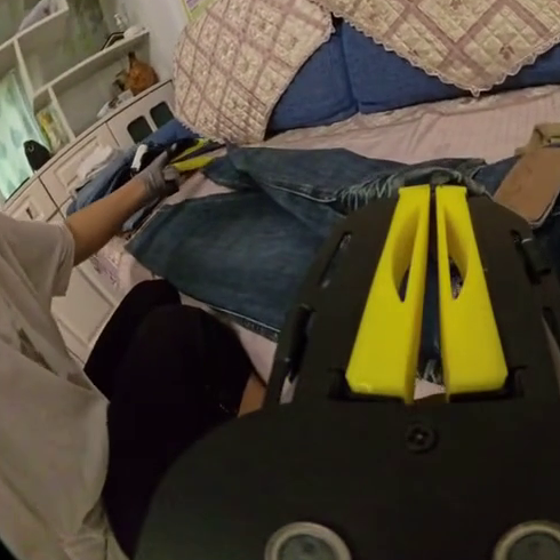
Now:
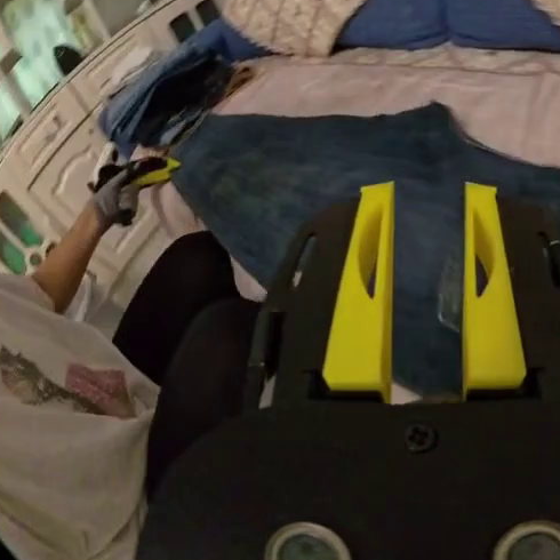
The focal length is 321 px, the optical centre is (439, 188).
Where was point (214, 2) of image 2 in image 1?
[166, 106]
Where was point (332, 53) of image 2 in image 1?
[266, 138]
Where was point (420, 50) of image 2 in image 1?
[335, 123]
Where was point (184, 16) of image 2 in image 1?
[140, 119]
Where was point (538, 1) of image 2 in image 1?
[412, 60]
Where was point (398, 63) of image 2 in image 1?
[317, 135]
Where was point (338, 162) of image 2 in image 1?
[266, 210]
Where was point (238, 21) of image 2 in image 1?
[188, 119]
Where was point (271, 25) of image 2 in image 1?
[215, 120]
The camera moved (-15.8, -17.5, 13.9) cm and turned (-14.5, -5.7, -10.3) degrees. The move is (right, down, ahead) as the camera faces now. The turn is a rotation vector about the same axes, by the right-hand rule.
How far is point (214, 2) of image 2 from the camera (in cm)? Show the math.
In image 1: (166, 106)
Lens distortion: too large to triangulate
Estimated depth ≈ 184.1 cm
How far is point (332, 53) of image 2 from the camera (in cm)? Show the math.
In image 1: (266, 138)
Lens distortion: too large to triangulate
Estimated depth ≈ 124.2 cm
